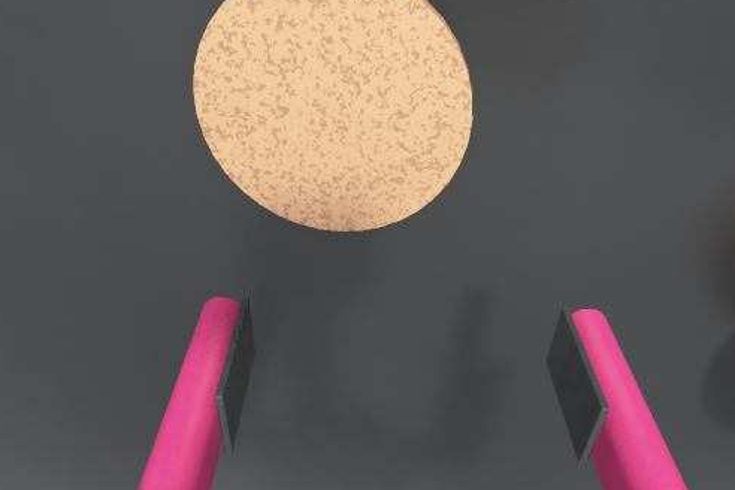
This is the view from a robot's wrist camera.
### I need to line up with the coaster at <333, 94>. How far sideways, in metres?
Left: 0.019 metres

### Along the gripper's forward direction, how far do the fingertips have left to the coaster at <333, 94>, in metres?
0.081 metres

